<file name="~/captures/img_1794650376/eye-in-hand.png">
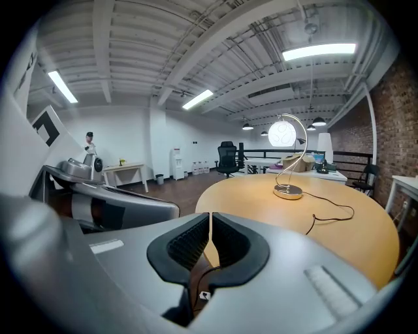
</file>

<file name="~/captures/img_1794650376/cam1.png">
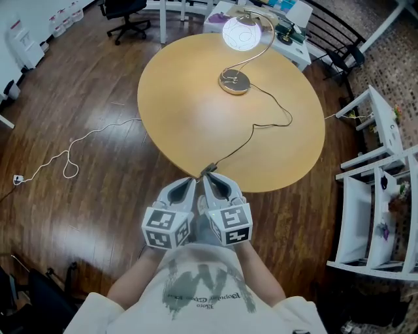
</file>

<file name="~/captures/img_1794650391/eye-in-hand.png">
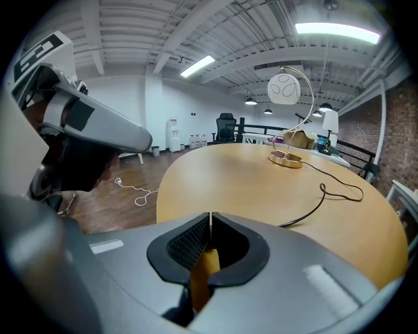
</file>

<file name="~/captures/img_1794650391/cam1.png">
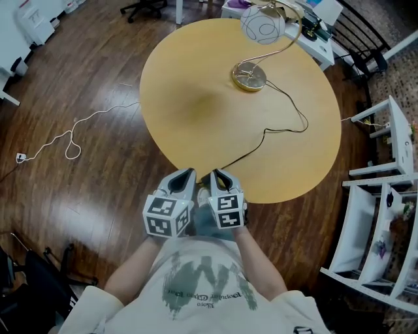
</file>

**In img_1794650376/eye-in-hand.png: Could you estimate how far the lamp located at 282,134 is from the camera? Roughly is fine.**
I'd say 0.4 meters.

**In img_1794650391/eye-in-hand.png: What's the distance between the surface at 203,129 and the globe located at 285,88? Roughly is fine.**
Roughly 4.2 meters in a straight line.

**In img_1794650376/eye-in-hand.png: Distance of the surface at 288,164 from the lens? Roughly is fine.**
About 0.9 meters from the camera.

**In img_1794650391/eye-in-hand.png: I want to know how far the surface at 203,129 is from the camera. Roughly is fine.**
Close to 4.2 meters.

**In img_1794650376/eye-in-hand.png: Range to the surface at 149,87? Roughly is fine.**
2.2 meters.

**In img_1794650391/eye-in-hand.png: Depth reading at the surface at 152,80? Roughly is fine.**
Somewhere near 2.2 meters.

